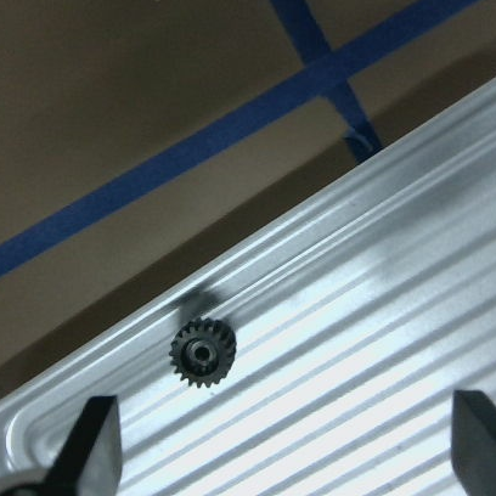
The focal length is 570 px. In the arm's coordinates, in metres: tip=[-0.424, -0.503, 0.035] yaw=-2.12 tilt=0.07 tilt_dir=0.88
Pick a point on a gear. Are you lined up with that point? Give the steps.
Gear: pixel (202, 353)
Going straight down, the gripper lands at: (281, 356)
Error right in the picture: about -0.027 m
Error up in the picture: about 0.004 m
Picture right, in the arm's axes = (cos(yaw), sin(yaw)) = (cos(-2.12), sin(-2.12)) = (-0.522, -0.853)
Picture up, in the arm's axes = (-sin(yaw), cos(yaw)) = (0.853, -0.522)
Move = error right * picture right + error up * picture up = -0.027 * (-0.522, -0.853) + 0.004 * (0.853, -0.522) = (0.018, 0.021) m
Target = tip + move = (-0.424, -0.503) + (0.018, 0.021) = (-0.406, -0.482) m
Length of the move = sqrt(0.018^2 + 0.021^2) = 0.028 m
Lined up (within 0.02 m)? 0.028 >= 0.02, so no
